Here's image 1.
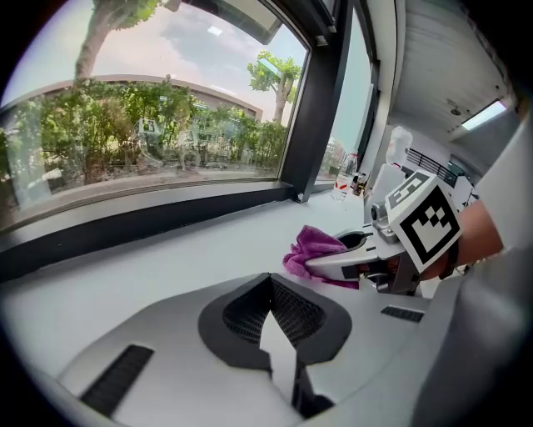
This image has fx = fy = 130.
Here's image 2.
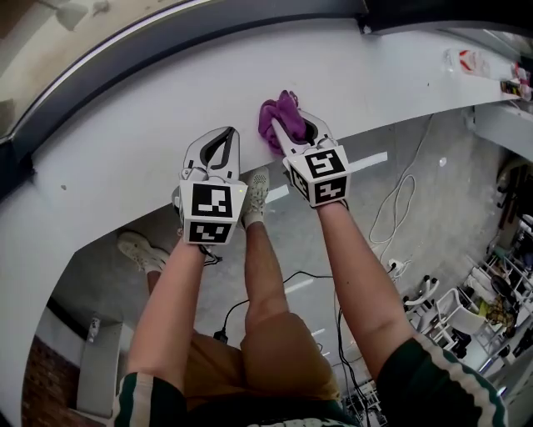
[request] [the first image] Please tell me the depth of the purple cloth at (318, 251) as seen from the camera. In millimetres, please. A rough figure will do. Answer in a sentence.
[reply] The depth is 159 millimetres.
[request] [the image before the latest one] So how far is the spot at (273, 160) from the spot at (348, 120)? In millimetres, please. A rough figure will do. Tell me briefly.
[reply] About 995 millimetres, straight-line.
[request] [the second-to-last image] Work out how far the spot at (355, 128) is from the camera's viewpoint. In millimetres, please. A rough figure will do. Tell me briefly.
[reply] 1101 millimetres from the camera.
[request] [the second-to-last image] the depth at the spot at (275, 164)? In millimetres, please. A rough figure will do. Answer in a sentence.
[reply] It's about 449 millimetres away.
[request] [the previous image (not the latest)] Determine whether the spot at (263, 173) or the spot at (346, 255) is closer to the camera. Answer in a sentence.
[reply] The spot at (346, 255) is in front.
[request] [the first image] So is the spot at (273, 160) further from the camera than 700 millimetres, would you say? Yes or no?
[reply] no
